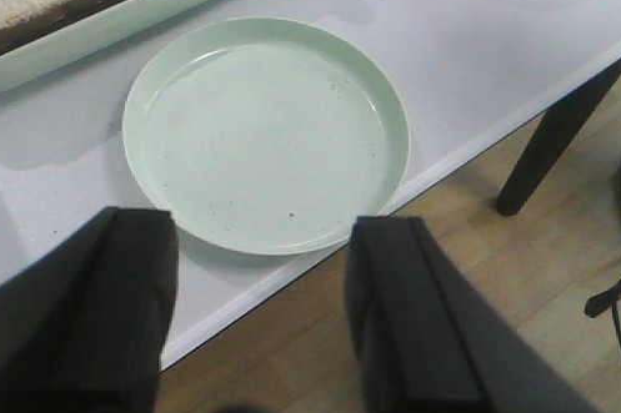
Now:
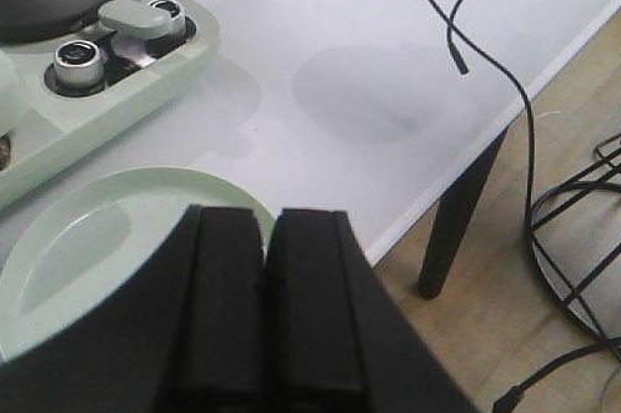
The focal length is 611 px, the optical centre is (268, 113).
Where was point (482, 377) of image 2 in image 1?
[547, 297]
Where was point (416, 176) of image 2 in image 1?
[545, 70]
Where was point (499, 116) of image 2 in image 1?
out of view
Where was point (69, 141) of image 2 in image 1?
out of view
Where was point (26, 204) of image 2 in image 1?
[154, 36]
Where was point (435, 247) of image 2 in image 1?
[525, 165]
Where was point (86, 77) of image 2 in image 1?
out of view
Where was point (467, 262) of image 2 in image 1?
[553, 188]
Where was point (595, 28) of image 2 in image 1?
out of view
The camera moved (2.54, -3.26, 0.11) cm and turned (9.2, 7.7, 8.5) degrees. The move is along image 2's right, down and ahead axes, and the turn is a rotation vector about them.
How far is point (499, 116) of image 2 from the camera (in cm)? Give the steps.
In image 1: out of view, so can't triangulate
Estimated depth ≈ 56.0 cm
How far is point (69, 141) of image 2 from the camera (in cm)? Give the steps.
In image 1: out of view, so can't triangulate
Estimated depth ≈ 42.4 cm
